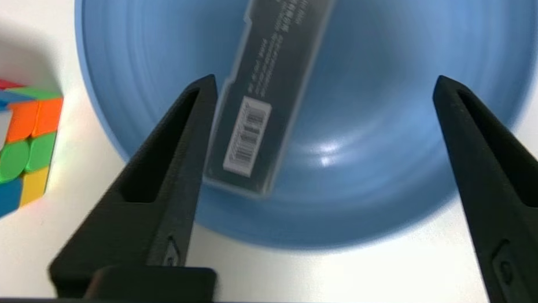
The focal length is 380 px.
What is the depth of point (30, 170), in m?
0.18
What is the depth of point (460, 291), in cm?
20.4
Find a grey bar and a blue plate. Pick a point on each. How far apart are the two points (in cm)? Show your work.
Grey bar: at (280, 54), depth ≈ 17.0 cm
Blue plate: at (438, 10), depth ≈ 18.5 cm
Difference in the image plane ≈ 8.1 cm
Depth difference = 18.5 − 17.0 = 1.5 cm
Distance = √(difference in the image plane² + depth difference²) = √(8.1² + 1.5²) = 8.2 cm
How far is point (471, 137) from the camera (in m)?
0.10
